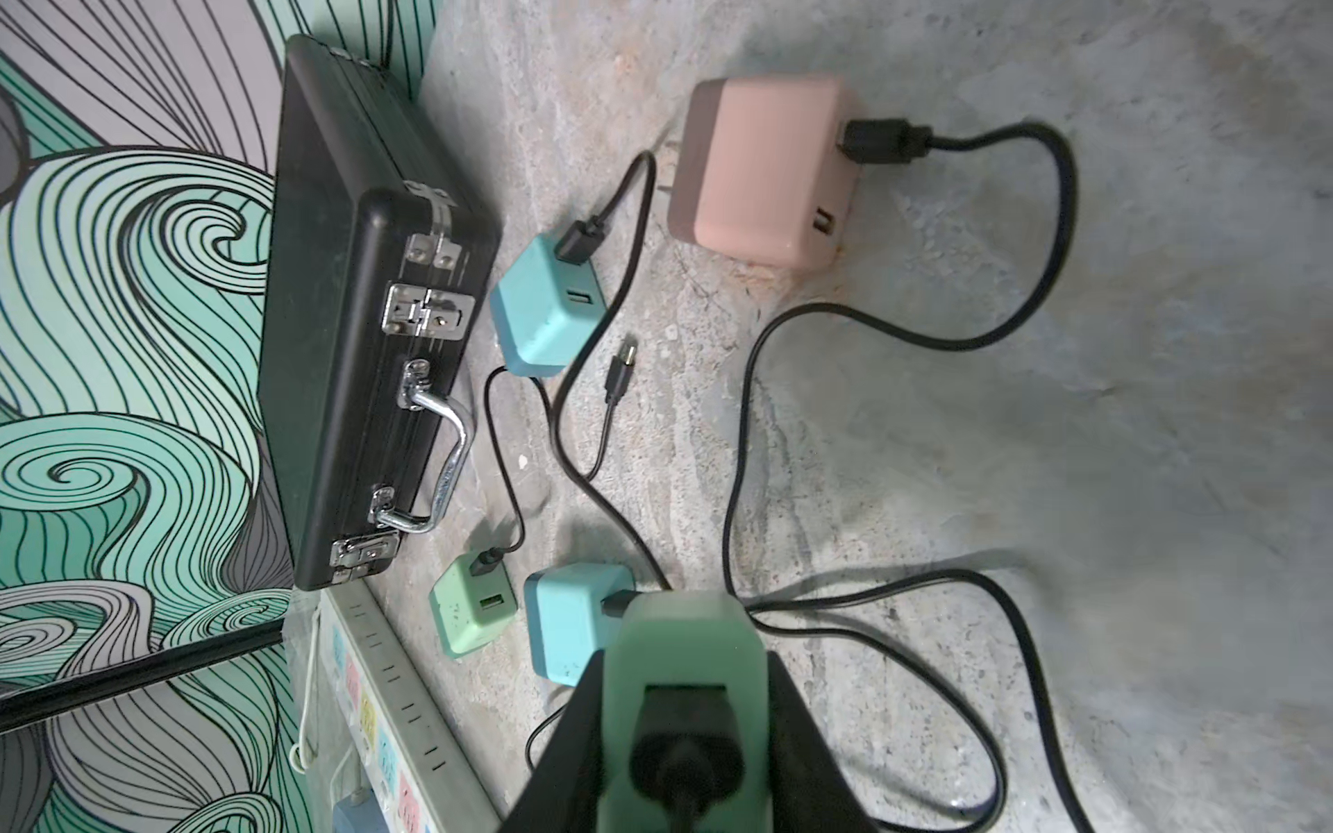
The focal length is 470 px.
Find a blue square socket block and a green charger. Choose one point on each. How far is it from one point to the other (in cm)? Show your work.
Blue square socket block: at (548, 307), depth: about 18.6 cm
Green charger: at (474, 605), depth: about 24.7 cm
Difference in the image plane: about 14.5 cm
Depth difference = 24.7 - 18.6 = 6.1 cm
Straight-line distance = sqrt(difference in the image plane^2 + depth difference^2) = sqrt(14.5^2 + 6.1^2) = 15.7 cm
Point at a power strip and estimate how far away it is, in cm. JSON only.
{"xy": [423, 779], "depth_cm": 29.1}
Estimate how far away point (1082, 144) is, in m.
0.101
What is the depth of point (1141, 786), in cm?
9.8
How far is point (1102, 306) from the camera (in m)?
0.100
